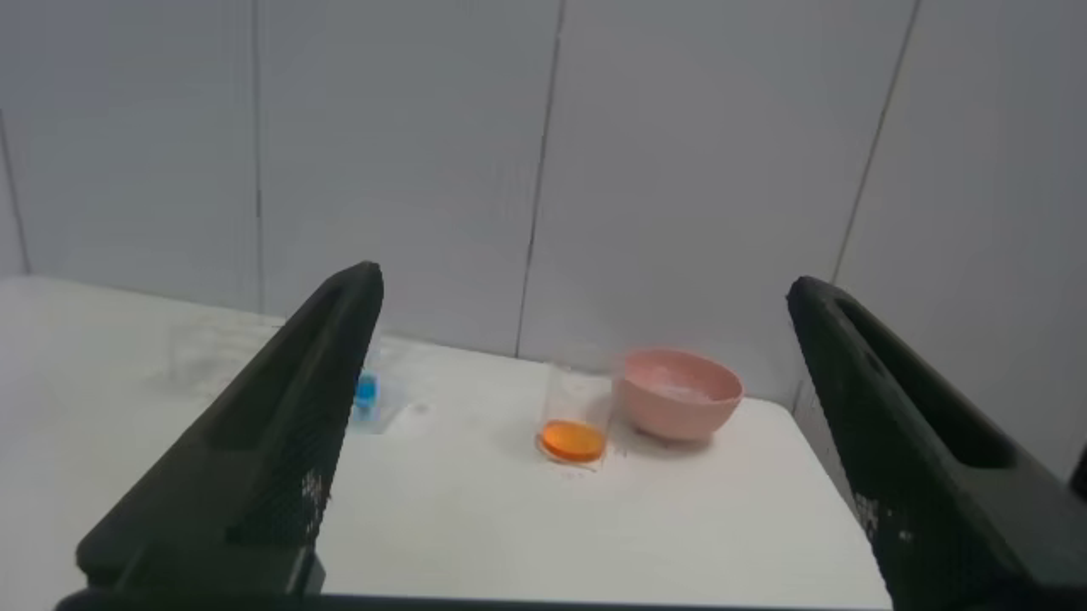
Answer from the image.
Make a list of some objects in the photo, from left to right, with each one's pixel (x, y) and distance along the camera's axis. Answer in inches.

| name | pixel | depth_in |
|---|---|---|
| clear plastic container | [379, 397] | 25.4 |
| clear plastic cup | [573, 428] | 22.2 |
| pink bowl | [712, 418] | 23.4 |

